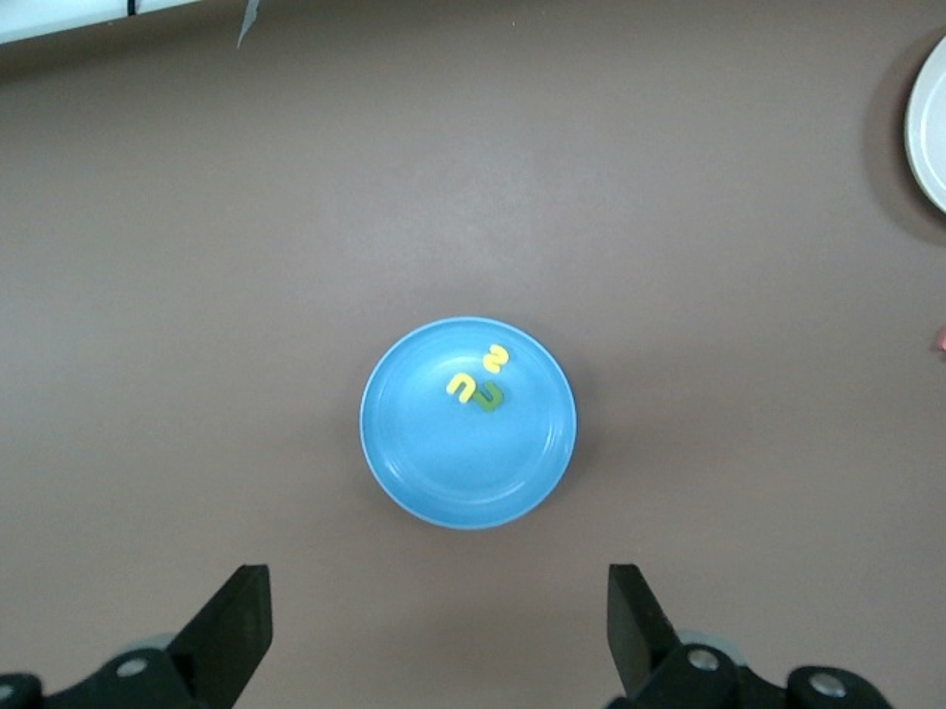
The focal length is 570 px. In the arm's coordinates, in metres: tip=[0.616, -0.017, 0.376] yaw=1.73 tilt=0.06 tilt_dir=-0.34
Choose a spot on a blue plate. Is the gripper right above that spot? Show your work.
Blue plate: pixel (467, 458)
Going straight down, the gripper lands at: (478, 371)
Gap right in the image ≈ -0.011 m
Gap up in the image ≈ -0.083 m
Image right, in the arm's axes = (cos(yaw), sin(yaw)) = (cos(1.73), sin(1.73)) = (-0.159, 0.987)
Image up, in the arm's axes = (-sin(yaw), cos(yaw)) = (-0.987, -0.159)
Move = gap right × image right + gap up × image up = -0.011 × (-0.159, 0.987) + (-0.083) × (-0.987, -0.159) = (0.084, 0.002) m
New position = tip + move = (0.616, -0.017) + (0.084, 0.002) = (0.700, -0.015) m
Distance to move = √(0.084² + 0.002²) = 0.084 m
Lined up (within 0.02 m)? 0.084 ≥ 0.02, so no
